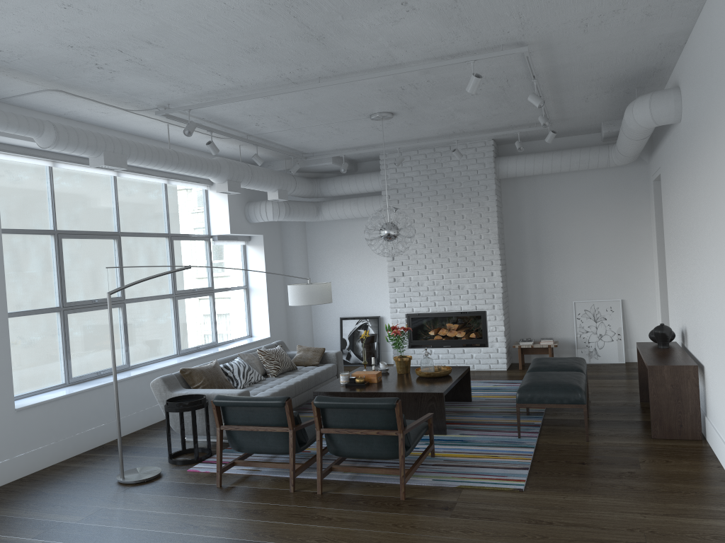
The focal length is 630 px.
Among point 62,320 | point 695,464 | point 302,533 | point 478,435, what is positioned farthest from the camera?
point 62,320

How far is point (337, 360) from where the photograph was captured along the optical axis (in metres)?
7.86

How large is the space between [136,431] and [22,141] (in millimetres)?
3137

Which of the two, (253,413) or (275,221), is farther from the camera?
(275,221)

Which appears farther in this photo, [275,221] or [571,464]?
[275,221]

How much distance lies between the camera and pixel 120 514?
14.4 ft

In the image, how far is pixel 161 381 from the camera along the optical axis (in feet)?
19.5

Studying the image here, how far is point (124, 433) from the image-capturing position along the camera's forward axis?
21.5 ft

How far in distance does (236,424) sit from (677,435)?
3604 millimetres

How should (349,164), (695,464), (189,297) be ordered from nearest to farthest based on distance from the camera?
(695,464) → (189,297) → (349,164)

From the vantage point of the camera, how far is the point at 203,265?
40229 millimetres

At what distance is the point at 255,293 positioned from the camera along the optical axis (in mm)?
9706

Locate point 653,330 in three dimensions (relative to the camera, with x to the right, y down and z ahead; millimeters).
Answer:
(2825, 575, 6103)

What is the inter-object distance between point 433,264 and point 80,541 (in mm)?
6065

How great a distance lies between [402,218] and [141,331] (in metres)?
20.2

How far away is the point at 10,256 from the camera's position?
60.1 feet

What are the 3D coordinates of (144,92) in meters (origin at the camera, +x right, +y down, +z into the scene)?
(-1.87, -1.54, 5.38)

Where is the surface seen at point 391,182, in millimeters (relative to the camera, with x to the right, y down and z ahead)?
(420, -1301, 9196)

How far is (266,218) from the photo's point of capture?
9.10 m

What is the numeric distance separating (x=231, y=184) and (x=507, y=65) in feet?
12.0

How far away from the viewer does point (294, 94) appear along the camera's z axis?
577 cm

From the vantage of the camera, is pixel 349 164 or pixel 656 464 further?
pixel 349 164

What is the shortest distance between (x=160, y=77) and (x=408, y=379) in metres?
3.69
